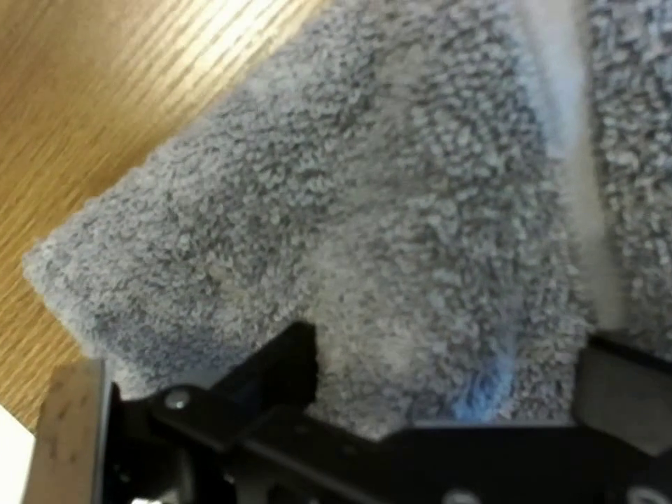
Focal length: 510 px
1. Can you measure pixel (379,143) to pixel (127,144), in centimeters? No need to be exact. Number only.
7
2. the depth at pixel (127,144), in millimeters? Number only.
142
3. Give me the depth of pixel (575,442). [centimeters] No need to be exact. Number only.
9
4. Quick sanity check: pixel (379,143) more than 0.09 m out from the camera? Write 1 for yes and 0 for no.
1
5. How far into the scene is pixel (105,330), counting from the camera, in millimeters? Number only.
152
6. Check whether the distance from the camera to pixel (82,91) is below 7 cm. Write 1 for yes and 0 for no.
0
